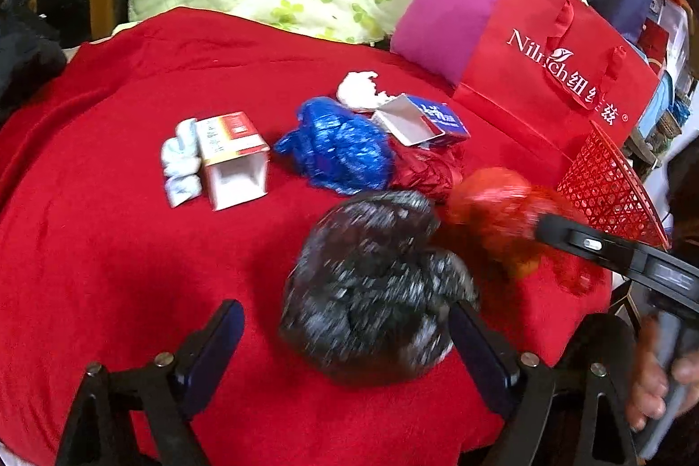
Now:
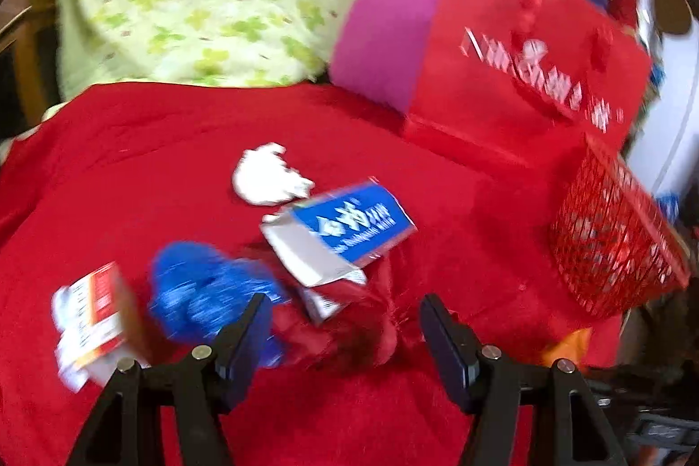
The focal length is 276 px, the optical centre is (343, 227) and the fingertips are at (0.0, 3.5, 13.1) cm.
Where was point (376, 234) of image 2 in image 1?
[450, 126]
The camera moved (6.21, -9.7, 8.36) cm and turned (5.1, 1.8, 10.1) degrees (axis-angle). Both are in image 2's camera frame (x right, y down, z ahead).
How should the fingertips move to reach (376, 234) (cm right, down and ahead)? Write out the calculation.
Same point in image 1: (450, 126)
Lens distortion: too large to triangulate
Estimated depth ≈ 17.0 cm
Right of the camera = (x − centre x) × depth / focal length = (376 − 343) × 17.0 / 276 = 2.0 cm
Down from the camera = (y − centre y) × depth / focal length = (234 − 227) × 17.0 / 276 = 0.4 cm
Offset = (right, down, depth) − fingertips = (2.0, 0.4, 17.0) − (0.0, 3.5, 13.1) = (2.0, -3.1, 3.9) cm
Would the fingertips close on that exact spot? no
